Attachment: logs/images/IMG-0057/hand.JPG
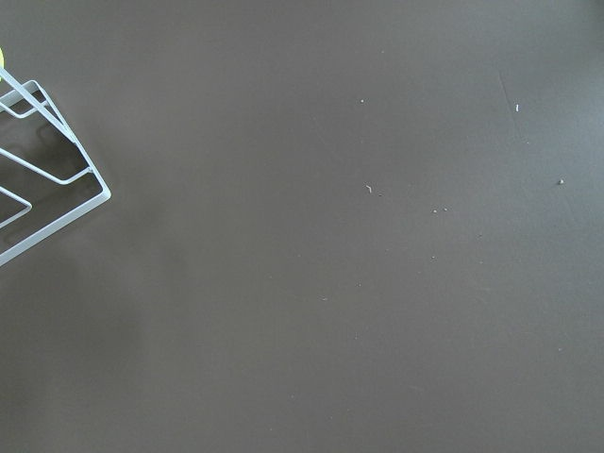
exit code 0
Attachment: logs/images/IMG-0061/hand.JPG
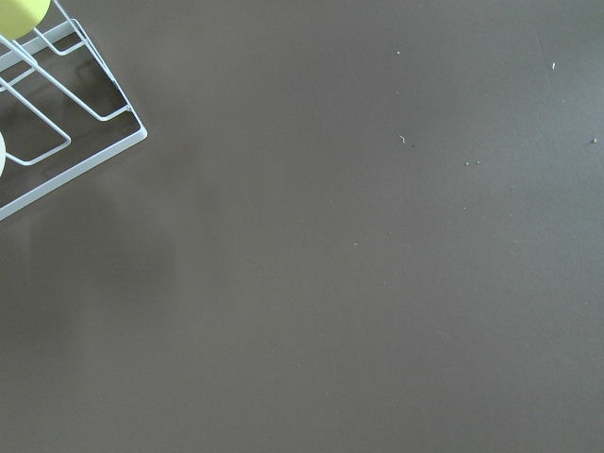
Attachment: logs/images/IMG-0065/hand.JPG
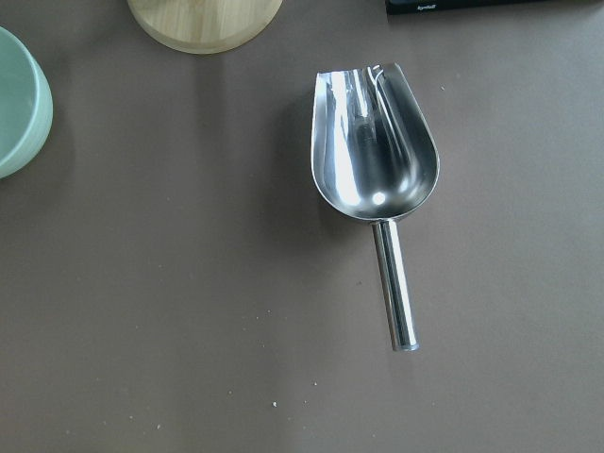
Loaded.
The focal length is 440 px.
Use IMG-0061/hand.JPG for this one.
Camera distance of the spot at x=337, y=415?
In camera coordinates, the spot at x=337, y=415 has a depth of 33.8cm.

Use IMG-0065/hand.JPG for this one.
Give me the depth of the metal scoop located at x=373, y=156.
Seen from the camera, the metal scoop located at x=373, y=156 lies at a depth of 35.6cm.

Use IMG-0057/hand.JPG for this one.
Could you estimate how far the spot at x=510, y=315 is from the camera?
The depth of the spot at x=510, y=315 is 36.5cm.

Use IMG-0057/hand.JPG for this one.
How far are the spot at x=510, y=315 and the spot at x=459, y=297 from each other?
Between the spot at x=510, y=315 and the spot at x=459, y=297, the distance is 4.4cm.

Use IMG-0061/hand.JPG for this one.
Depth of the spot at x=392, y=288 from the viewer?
The scene depth at the spot at x=392, y=288 is 36.1cm.

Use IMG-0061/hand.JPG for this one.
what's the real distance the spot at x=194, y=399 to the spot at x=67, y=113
The Euclidean distance from the spot at x=194, y=399 to the spot at x=67, y=113 measures 26.6cm.

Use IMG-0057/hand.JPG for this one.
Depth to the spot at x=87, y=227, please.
The range from the camera to the spot at x=87, y=227 is 36.9cm.

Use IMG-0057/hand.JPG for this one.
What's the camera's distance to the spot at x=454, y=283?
Relative to the camera, the spot at x=454, y=283 sits at a depth of 36.9cm.

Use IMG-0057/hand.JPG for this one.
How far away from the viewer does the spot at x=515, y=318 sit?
From the lens, the spot at x=515, y=318 is about 36.4cm away.

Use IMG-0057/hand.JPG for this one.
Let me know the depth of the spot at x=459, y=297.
The camera is separated from the spot at x=459, y=297 by 36.7cm.

